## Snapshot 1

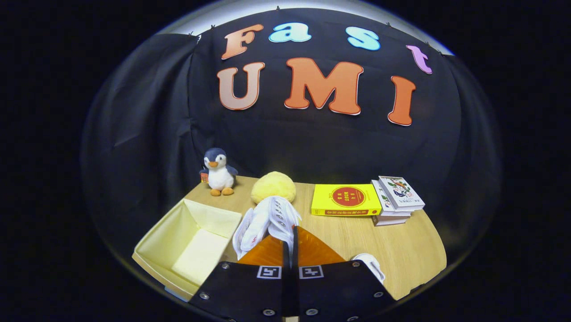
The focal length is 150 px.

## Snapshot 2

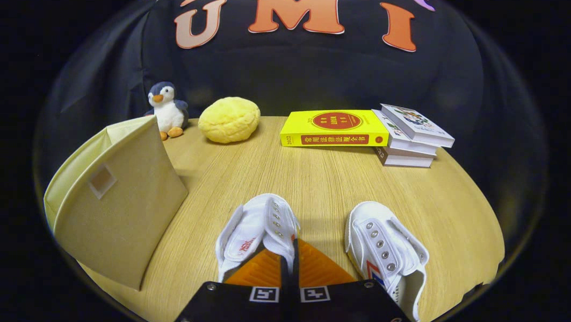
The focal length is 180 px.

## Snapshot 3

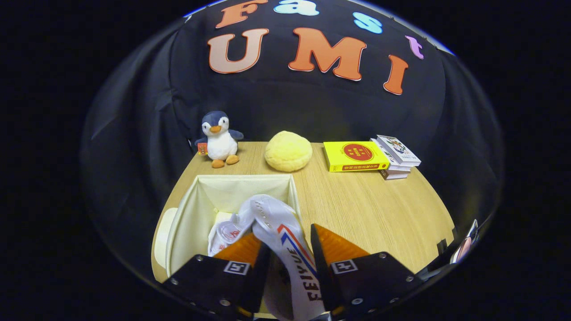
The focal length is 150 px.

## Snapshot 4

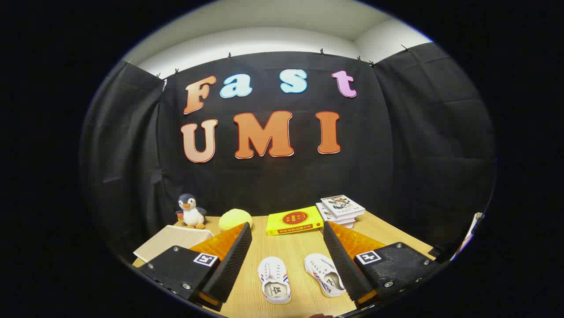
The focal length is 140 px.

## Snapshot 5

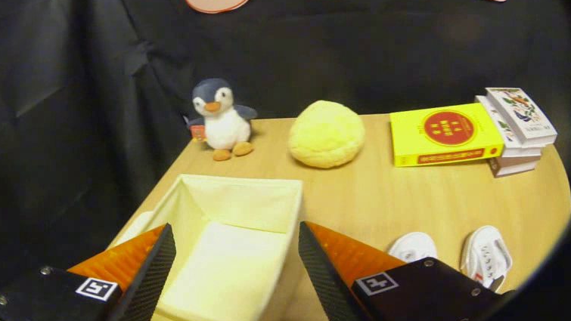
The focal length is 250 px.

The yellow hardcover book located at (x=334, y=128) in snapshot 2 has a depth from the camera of 41 cm.
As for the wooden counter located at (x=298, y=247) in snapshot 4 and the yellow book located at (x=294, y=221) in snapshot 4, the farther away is the yellow book.
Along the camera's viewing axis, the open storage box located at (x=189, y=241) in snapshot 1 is 32 cm out.
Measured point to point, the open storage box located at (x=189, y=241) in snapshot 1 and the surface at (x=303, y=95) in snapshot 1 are 80 cm apart.
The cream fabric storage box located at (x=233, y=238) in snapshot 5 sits 42 cm from the camera.
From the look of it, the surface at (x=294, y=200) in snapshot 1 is 59 cm from the camera.
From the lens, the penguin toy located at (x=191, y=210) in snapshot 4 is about 59 cm away.
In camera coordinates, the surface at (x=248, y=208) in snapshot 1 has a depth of 53 cm.
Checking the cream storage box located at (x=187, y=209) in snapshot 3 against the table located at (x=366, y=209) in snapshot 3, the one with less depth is the cream storage box.
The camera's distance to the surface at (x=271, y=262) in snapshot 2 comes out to 10 cm.
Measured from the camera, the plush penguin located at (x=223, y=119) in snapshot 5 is 58 cm away.
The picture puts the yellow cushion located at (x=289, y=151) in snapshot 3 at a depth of 46 cm.
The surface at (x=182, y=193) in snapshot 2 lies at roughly 27 cm from the camera.
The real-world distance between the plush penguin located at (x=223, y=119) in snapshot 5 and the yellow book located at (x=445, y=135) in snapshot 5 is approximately 53 cm.
